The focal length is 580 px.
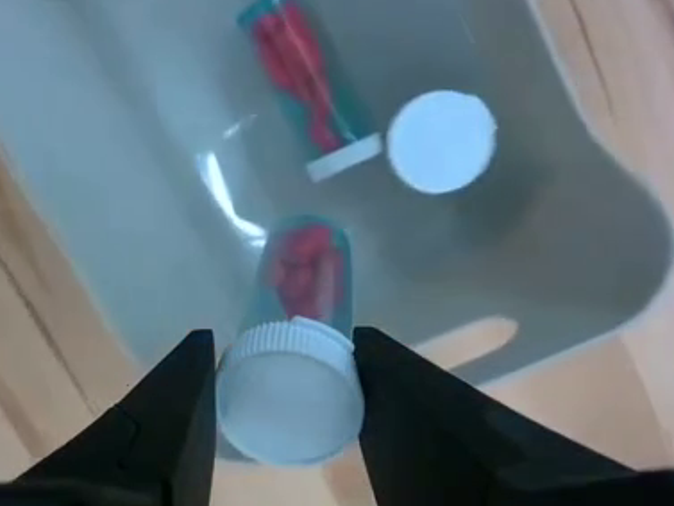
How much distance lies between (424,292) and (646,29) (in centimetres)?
11.0

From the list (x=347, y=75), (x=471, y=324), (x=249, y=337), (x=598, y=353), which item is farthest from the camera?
(x=598, y=353)

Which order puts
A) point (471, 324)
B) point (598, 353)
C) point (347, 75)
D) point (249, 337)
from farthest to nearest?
point (598, 353), point (347, 75), point (471, 324), point (249, 337)

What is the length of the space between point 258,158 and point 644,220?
128 millimetres

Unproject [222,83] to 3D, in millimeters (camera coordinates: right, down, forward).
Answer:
(-43, -64, 216)

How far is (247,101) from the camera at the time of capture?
0.712 ft

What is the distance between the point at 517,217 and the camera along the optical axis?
21.0 cm

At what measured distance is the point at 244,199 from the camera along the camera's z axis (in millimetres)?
226

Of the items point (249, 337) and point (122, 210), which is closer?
point (249, 337)

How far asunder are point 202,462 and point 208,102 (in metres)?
0.165

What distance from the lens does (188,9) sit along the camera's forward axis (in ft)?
0.689

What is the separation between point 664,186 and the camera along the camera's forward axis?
0.218 m

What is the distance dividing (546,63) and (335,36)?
77 millimetres

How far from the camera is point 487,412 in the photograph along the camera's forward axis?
3.01 inches

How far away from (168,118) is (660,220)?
6.40 inches

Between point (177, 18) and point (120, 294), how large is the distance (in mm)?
110

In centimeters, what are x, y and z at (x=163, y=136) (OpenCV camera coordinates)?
(-6.8, -4.6, 22.1)

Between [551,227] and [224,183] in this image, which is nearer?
[551,227]

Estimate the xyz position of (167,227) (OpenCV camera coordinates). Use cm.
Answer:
(-6.4, -1.0, 21.4)

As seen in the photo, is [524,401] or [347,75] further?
[524,401]

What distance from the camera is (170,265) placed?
202mm

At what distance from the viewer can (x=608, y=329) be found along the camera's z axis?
0.150 metres

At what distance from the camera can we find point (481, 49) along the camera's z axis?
0.204 m
